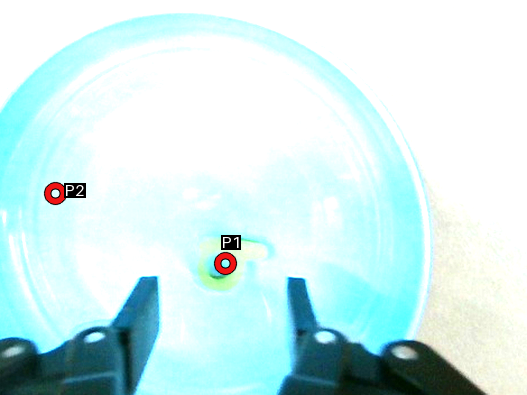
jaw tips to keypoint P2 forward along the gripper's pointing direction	38 mm
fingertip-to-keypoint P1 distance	36 mm
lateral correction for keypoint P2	Left
